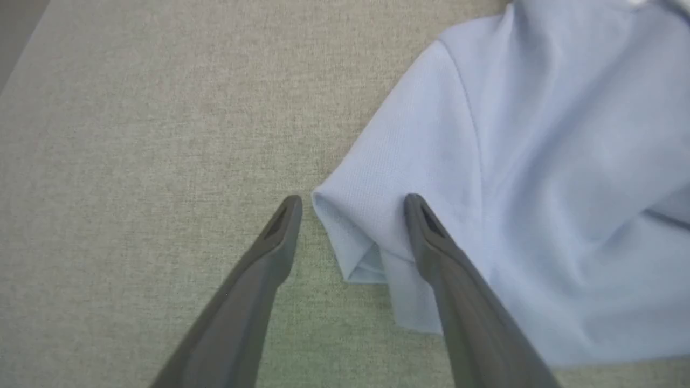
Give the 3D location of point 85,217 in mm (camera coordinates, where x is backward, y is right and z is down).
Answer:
(-140, -143, 18)

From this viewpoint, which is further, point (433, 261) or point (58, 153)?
point (58, 153)

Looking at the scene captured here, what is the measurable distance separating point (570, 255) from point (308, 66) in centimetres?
15.4

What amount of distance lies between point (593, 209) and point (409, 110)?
8.6 cm

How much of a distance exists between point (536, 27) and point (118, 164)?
0.233 meters

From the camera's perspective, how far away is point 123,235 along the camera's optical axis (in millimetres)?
134

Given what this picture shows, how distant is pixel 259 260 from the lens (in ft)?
0.248

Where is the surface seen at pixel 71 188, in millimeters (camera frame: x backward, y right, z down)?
(-146, -159, 2)

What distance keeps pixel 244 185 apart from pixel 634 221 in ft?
0.565

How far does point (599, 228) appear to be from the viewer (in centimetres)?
10.3

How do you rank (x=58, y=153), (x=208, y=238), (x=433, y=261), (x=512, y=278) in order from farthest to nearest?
(x=58, y=153) > (x=208, y=238) > (x=512, y=278) > (x=433, y=261)

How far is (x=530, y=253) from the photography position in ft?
0.352

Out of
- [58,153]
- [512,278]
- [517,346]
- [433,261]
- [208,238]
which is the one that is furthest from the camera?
[58,153]

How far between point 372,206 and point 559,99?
3.95 inches

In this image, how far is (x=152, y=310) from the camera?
0.407 ft

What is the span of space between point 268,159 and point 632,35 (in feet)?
0.618

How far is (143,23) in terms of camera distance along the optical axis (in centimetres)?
17.6

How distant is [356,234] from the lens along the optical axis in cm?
11.9

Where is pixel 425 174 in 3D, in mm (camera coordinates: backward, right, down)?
(-117, 36, -5)

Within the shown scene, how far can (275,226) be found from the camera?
0.092 meters

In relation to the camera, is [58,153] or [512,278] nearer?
[512,278]

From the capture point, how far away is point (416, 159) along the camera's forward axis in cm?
11.7
